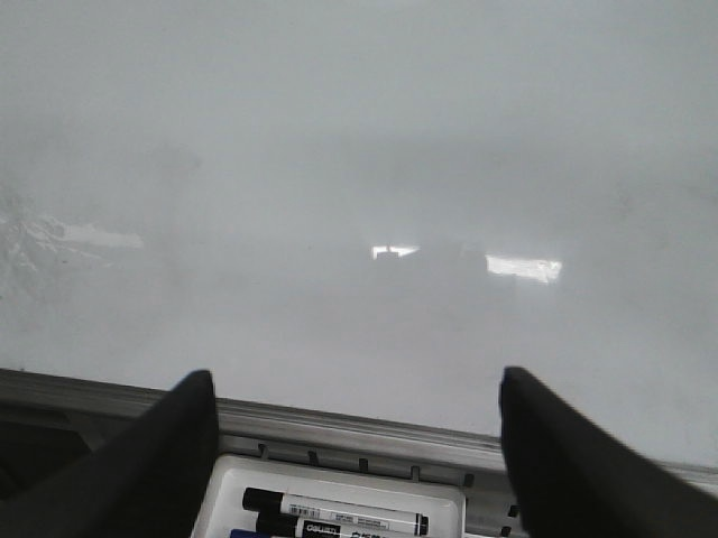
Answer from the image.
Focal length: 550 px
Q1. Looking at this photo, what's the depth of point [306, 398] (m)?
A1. Roughly 0.308 metres.

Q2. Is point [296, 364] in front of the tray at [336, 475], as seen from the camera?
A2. Yes

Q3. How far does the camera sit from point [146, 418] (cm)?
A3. Maybe 9.1 centimetres.

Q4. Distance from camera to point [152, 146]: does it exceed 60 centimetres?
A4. No

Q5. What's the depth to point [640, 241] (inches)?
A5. Estimated at 10.8 inches.

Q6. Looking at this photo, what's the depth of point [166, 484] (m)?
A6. Point [166, 484] sits about 0.084 metres away.

